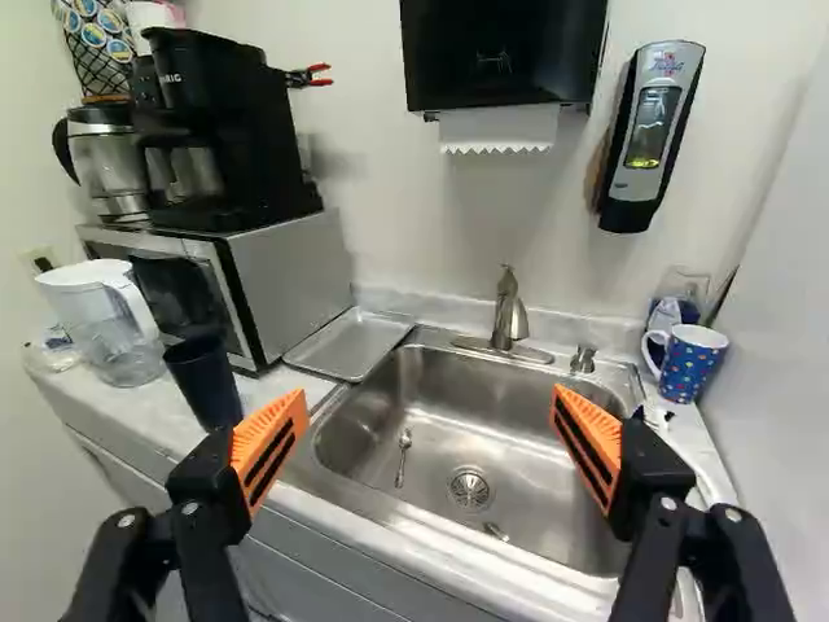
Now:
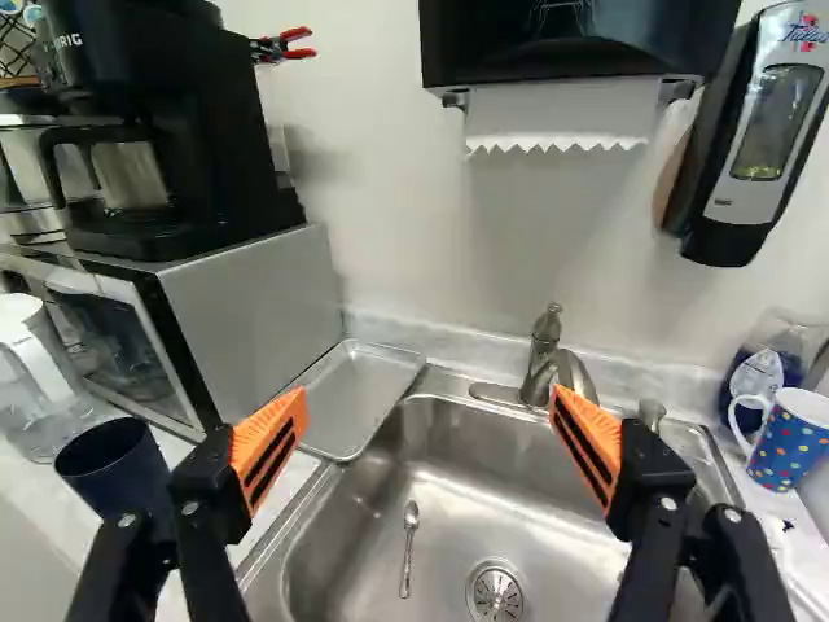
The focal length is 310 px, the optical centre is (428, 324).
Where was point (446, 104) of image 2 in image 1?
[426, 120]
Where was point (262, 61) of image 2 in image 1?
[293, 86]
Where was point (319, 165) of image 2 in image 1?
[333, 164]
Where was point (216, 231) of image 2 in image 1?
[260, 212]
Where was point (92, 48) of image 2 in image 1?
[187, 83]
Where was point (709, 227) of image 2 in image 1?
[615, 204]
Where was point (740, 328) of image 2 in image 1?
[650, 282]
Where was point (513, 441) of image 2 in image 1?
[484, 377]
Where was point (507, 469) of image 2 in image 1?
[481, 402]
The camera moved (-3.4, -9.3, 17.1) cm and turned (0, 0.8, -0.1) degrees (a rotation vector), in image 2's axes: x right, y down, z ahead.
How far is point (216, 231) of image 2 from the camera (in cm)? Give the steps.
Match in image 1: (260, 212)
Lens distortion: small
With the camera's turn undone = (260, 212) rotated by (0, -0.8, 0.1) degrees = (255, 211)
Disparity in x = 255 − 216 = 39 px
Pixels from centre = 255 − 428 = -173 px
Depth = (focal length × move right − pixels from centre × move ahead) / disparity = (310 × (-3.4) − (-173) × 17.1) / 39 = (-1054 − (-2958.3)) / 39 = 1904.3 / 39 = 48.8 cm
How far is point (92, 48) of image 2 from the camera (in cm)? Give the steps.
Match in image 1: (187, 83)
Lens distortion: too large to triangulate
Estimated depth ≈ 30.8 cm
